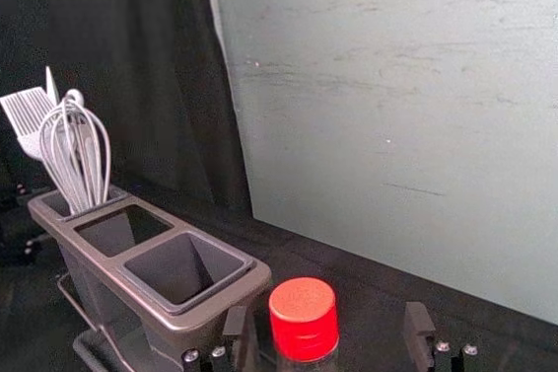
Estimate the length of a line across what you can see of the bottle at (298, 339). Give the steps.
True size ≈ 2.8 cm
Opposite edges: (274, 342), (338, 335)
Apparent size = √((338 − 274)² + (342 − 335)²) = 64 px
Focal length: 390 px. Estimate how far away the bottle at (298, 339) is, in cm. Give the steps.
Depth = focal length × true size / apparent size = 390 × 2.8 / 64 = 17.1 cm
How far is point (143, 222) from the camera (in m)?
0.288
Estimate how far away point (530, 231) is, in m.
0.633
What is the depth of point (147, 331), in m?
0.229
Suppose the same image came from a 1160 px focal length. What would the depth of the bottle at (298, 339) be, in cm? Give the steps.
Depth = focal length × true size / apparent size = 1160 × 2.8 / 64 = 50.8 cm
